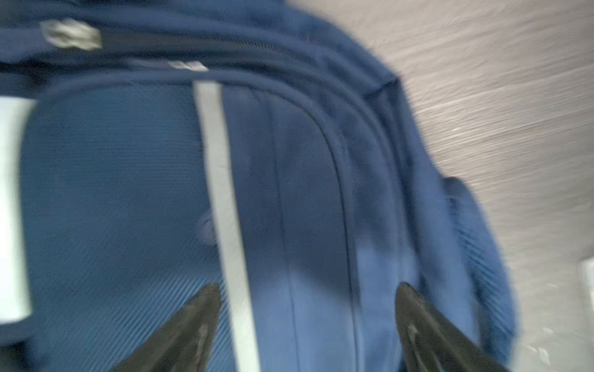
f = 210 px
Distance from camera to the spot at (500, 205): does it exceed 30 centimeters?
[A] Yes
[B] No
[B]
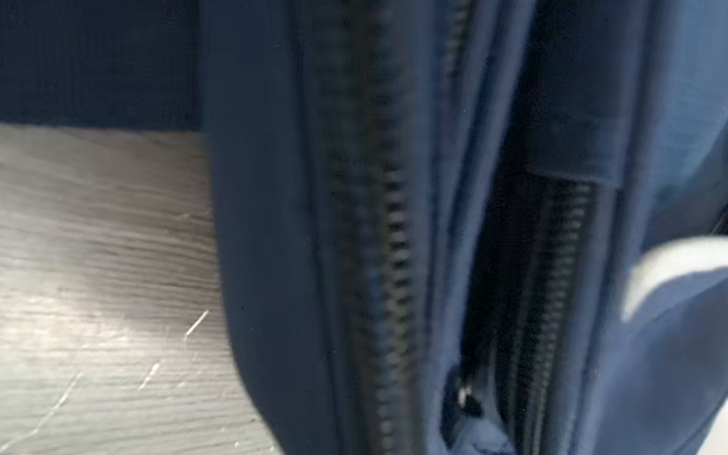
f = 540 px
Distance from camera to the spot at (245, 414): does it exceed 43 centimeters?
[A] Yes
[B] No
[B]
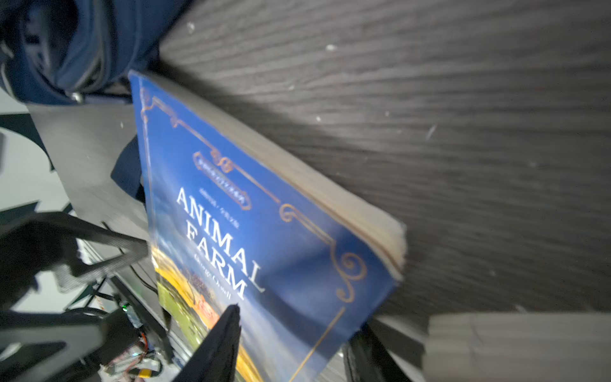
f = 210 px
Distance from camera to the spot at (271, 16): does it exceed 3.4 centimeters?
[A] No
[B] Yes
[B]
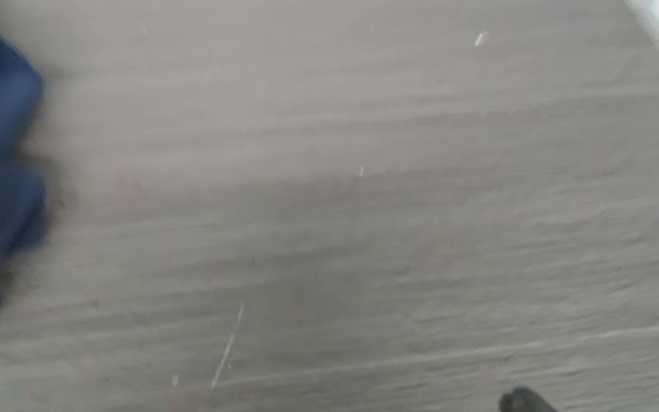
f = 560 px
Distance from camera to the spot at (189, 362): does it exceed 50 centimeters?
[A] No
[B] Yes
[A]
